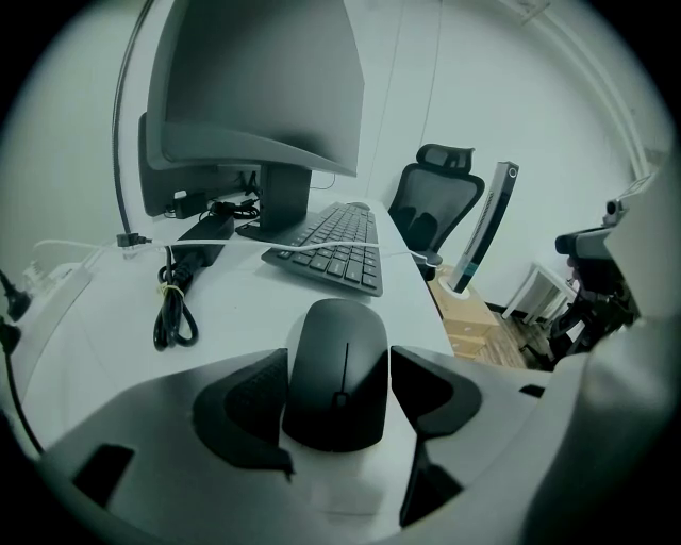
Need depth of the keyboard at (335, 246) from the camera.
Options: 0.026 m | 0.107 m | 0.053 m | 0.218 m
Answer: 0.218 m
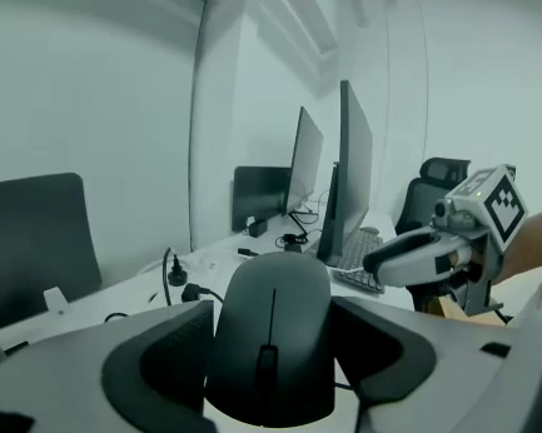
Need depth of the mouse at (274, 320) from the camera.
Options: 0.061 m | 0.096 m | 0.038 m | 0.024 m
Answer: 0.096 m
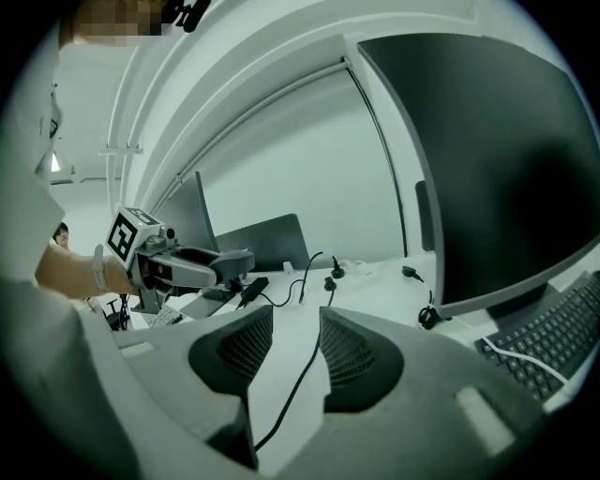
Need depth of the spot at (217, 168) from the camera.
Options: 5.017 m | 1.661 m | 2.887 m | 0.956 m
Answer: 0.956 m
